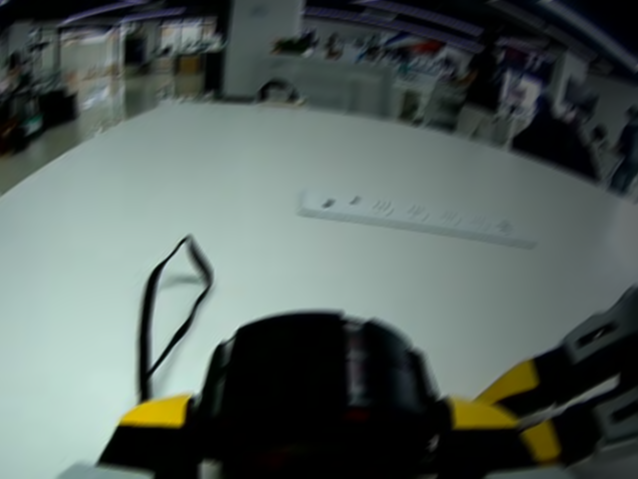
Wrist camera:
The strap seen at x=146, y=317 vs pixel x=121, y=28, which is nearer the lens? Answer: strap seen at x=146, y=317
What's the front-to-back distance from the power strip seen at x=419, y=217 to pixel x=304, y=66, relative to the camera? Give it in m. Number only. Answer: 0.55
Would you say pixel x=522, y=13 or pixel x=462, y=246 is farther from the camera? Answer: pixel x=522, y=13
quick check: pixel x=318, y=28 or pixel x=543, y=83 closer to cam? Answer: pixel x=543, y=83
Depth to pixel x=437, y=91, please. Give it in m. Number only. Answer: 2.67
